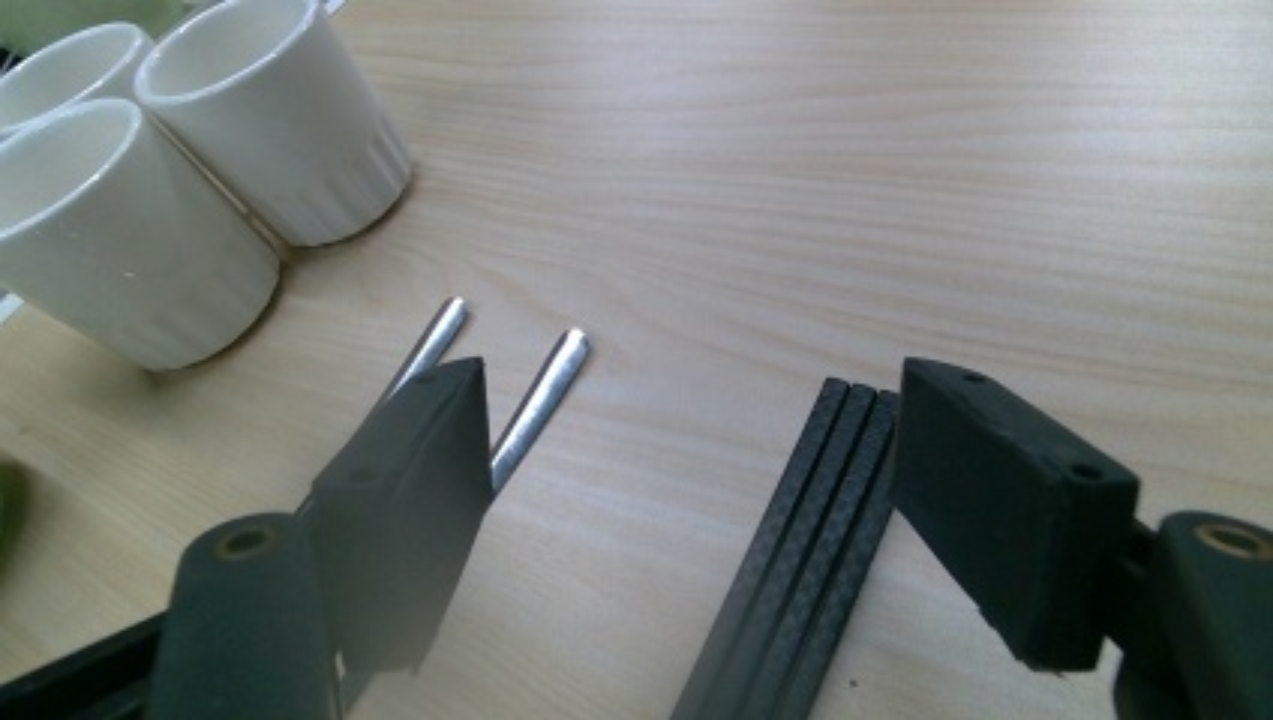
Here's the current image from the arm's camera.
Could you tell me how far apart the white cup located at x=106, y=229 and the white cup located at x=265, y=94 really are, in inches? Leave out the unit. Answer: 2.3
